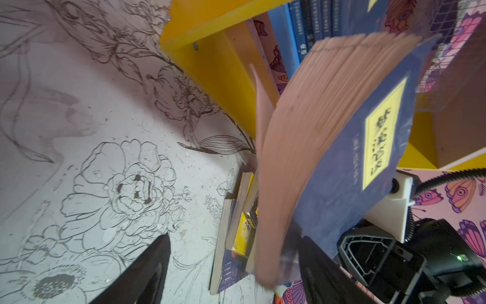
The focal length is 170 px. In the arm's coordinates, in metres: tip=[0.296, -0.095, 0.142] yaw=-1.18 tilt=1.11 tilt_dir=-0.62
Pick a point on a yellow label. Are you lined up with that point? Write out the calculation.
Yellow label: pixel (380, 124)
Spot straight below the gripper: (108, 209)
Offset right in the picture ≈ 0.046 m
Offset up in the picture ≈ 0.063 m
Picture right, in the arm's axes = (cos(yaw), sin(yaw)) = (cos(-1.18), sin(-1.18)) = (0.381, -0.925)
Picture up, in the arm's axes = (-sin(yaw), cos(yaw)) = (0.925, 0.381)
Move = offset right · picture right + offset up · picture up = 0.046 · (0.381, -0.925) + 0.063 · (0.925, 0.381) = (0.076, -0.019) m
Goal = tip + move = (0.296, -0.095) + (0.076, -0.019) = (0.372, -0.114) m
Length of the move = √(0.076² + (-0.019)²) = 0.078 m
Lined up (within 0.02 m)? 0.078 ≥ 0.02, so no
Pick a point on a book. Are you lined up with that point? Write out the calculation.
Book: pixel (299, 40)
Spot straight below the gripper: (108, 209)
Offset right in the picture ≈ 0.110 m
Offset up in the picture ≈ 0.162 m
Picture right, in the arm's axes = (cos(yaw), sin(yaw)) = (cos(-1.18), sin(-1.18)) = (0.381, -0.925)
Picture up, in the arm's axes = (-sin(yaw), cos(yaw)) = (0.925, 0.381)
Move = offset right · picture right + offset up · picture up = 0.110 · (0.381, -0.925) + 0.162 · (0.925, 0.381) = (0.192, -0.040) m
Goal = tip + move = (0.296, -0.095) + (0.192, -0.040) = (0.488, -0.135) m
Length of the move = √(0.192² + (-0.040)²) = 0.196 m
Lined up (within 0.02 m)? 0.196 ≥ 0.02, so no
